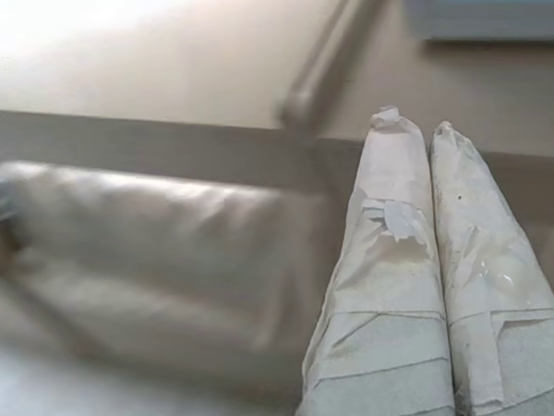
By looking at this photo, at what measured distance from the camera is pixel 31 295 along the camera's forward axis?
4.305 ft

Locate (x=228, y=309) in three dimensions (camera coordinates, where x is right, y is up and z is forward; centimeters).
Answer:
(-7.6, -16.6, 102.6)

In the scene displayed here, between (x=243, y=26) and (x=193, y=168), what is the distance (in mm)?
157

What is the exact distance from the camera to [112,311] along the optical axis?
45.59 inches

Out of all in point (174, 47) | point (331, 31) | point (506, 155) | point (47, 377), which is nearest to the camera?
point (506, 155)

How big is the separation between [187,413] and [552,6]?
1.226m

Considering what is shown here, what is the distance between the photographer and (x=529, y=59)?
0.472 m

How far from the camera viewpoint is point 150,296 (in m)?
1.108

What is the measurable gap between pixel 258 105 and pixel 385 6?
165 mm

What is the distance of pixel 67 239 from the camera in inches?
46.45

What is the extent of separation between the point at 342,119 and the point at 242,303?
1.849 ft

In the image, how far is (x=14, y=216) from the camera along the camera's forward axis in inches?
47.70

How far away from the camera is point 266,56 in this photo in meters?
0.588

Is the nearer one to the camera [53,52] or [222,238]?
[53,52]

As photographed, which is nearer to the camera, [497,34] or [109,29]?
[497,34]

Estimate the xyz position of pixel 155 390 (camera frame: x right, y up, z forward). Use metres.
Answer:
(-0.276, -0.423, 1.477)

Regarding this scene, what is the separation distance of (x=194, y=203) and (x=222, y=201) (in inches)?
2.41

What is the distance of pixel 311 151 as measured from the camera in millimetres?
531

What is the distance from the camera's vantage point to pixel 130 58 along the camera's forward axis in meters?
0.663

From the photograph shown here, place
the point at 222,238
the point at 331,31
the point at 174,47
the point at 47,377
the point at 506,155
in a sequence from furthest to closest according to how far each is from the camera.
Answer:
the point at 47,377 > the point at 222,238 > the point at 174,47 > the point at 331,31 > the point at 506,155

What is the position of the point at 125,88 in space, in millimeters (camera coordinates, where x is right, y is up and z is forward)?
(-150, 121, 632)

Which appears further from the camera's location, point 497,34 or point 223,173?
point 223,173

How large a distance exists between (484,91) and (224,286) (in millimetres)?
644
